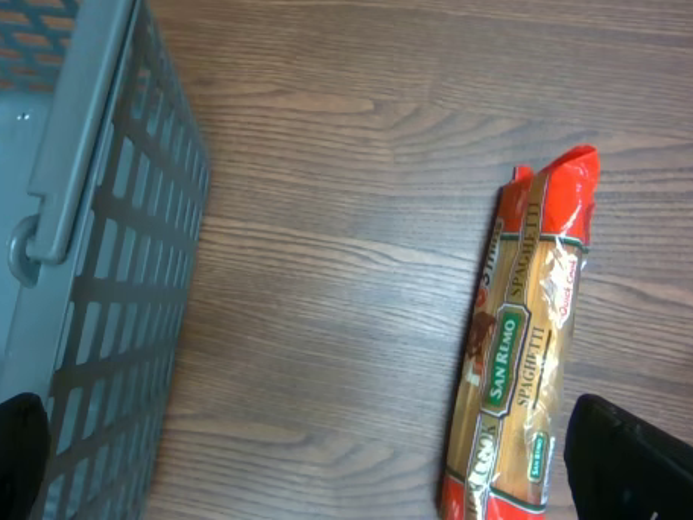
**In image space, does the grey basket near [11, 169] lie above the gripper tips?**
Yes.

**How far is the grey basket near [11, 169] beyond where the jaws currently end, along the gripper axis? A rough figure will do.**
Approx. 36 centimeters.

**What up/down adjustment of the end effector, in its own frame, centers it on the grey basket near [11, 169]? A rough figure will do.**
Down 6 centimeters.

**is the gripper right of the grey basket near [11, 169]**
Yes.

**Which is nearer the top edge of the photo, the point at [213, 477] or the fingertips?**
The fingertips.

